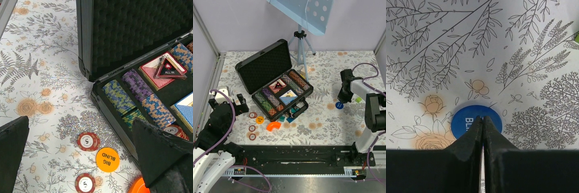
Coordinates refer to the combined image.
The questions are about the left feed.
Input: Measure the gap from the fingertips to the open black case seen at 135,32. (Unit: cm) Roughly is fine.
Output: About 28 centimeters.
